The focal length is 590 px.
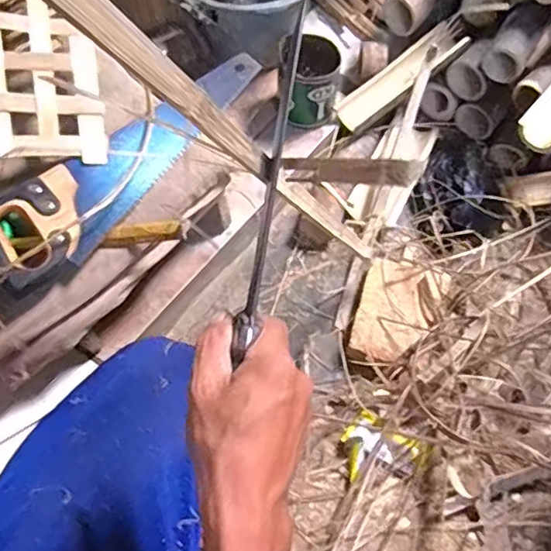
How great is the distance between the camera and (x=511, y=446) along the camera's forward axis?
768mm

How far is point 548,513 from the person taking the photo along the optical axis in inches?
28.88

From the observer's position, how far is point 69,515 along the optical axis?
1.664 ft

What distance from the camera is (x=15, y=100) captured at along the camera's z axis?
0.72 m

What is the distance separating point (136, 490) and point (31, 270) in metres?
0.27

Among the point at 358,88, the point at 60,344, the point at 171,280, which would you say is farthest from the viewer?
the point at 358,88

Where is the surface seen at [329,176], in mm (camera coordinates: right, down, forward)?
(35, -63, 368)

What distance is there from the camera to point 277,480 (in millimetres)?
353

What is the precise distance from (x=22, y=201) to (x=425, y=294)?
0.54m

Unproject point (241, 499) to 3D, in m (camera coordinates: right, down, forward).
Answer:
(-0.019, 0.126, 0.336)

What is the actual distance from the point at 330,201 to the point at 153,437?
474mm

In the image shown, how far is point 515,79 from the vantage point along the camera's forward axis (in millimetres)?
883

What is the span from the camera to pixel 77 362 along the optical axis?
794 millimetres

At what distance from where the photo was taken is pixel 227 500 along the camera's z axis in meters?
0.34

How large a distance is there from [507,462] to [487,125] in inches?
21.59

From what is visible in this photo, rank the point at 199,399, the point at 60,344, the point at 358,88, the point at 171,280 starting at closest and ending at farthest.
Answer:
the point at 199,399 → the point at 60,344 → the point at 171,280 → the point at 358,88

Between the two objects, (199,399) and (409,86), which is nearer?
(199,399)

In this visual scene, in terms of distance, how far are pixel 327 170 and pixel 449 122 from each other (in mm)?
725

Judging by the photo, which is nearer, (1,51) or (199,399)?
(199,399)

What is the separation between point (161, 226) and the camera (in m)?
0.70

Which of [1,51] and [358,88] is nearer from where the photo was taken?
[1,51]

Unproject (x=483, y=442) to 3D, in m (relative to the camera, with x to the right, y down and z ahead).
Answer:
(0.274, 0.220, 0.755)

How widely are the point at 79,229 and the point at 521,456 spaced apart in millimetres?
622
